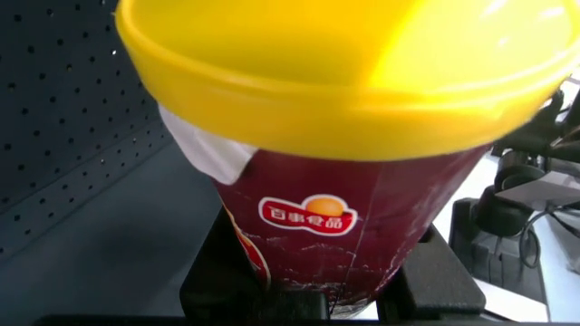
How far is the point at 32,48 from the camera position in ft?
0.79

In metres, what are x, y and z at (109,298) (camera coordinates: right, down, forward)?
(-0.170, 0.120, 0.278)

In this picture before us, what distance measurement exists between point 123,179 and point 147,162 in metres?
0.04

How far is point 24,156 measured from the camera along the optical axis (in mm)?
267

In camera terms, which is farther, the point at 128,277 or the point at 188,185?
the point at 188,185

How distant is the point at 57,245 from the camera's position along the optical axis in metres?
0.30

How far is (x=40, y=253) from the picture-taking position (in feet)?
0.96

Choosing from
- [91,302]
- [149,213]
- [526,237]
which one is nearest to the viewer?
[91,302]

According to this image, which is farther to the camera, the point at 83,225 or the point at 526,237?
the point at 526,237

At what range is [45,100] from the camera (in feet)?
0.87

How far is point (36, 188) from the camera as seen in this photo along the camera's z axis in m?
0.29

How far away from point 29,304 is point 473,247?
555 millimetres

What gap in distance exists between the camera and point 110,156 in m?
0.36

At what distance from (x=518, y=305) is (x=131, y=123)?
0.57 metres

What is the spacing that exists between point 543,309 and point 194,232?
47.3cm

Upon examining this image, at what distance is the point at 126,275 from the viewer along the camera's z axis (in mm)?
296

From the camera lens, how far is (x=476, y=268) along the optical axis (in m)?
0.45

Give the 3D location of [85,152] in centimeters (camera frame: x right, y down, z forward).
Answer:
(-22.8, -1.8, 32.9)

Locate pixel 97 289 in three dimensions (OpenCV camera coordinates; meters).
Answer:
(-0.182, 0.113, 0.280)

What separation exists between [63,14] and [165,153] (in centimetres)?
21.0

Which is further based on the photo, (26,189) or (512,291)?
(512,291)

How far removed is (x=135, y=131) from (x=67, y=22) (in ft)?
0.51

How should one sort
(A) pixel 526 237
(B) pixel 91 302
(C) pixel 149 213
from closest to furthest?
1. (B) pixel 91 302
2. (C) pixel 149 213
3. (A) pixel 526 237
